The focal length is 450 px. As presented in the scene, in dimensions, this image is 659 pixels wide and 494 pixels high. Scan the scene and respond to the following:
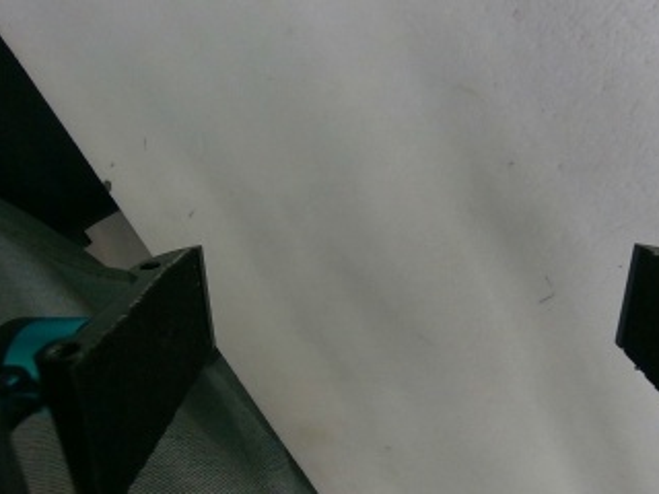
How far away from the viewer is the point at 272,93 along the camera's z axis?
141mm

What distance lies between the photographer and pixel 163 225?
15.8cm

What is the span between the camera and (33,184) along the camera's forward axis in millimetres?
337

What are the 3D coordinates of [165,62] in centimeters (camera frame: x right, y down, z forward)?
(-5.1, -5.7, 14.3)

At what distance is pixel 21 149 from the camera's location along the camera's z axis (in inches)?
12.86

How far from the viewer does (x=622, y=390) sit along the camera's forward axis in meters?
0.151

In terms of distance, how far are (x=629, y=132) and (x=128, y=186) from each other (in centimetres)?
16.1

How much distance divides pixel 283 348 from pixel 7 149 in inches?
10.98

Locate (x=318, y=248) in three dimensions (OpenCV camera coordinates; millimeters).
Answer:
(-3, 0, 153)

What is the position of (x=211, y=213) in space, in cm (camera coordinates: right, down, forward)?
(-3.9, -1.1, 15.5)

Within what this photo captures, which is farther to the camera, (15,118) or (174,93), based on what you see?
(15,118)

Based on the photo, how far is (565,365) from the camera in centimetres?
15.1

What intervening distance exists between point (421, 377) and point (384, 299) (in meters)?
0.033

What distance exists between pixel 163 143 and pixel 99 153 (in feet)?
0.075

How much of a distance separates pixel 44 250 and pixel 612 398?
270mm

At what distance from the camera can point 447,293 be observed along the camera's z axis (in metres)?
0.151

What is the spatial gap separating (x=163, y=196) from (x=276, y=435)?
10.4cm

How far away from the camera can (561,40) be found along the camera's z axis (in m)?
0.125

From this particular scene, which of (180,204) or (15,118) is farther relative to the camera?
(15,118)

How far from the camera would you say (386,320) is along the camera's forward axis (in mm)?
156
